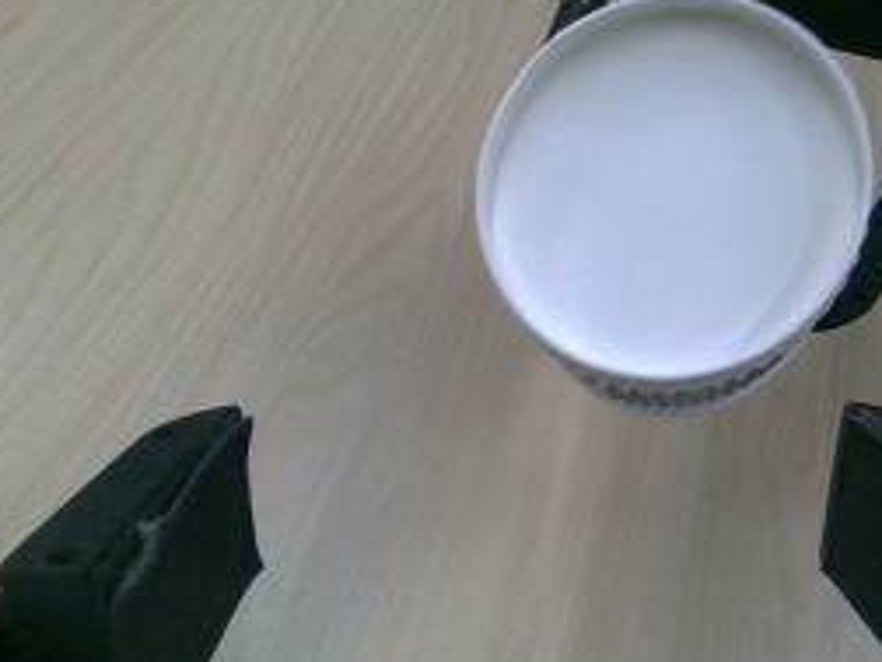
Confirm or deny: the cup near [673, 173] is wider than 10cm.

No.

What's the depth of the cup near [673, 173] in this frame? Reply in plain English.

From the lens, the cup near [673, 173] is about 11.6cm away.

